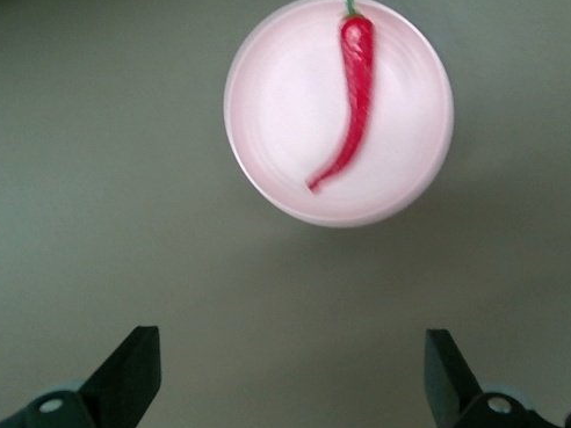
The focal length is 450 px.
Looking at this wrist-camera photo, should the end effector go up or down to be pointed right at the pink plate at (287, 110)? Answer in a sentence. Seen from the hand camera, aiming at the pink plate at (287, 110) calls for a shift up.
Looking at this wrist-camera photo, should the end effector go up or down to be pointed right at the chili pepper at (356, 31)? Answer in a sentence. Seen from the hand camera, aiming at the chili pepper at (356, 31) calls for a shift up.
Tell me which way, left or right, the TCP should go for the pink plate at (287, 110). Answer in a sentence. To reach the pink plate at (287, 110), the hand has to go left.
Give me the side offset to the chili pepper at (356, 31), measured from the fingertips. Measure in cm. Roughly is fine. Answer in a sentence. Taken left-right from the claw, the chili pepper at (356, 31) is located 4 cm right.
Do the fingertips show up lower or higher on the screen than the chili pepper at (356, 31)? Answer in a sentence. In the picture, the fingertips appear lower than the chili pepper at (356, 31).
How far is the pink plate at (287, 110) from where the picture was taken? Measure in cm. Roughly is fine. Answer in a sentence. The distance between the lens and the pink plate at (287, 110) is 41 cm.
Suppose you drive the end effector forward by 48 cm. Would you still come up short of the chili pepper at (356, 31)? No.
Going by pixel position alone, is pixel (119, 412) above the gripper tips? No.
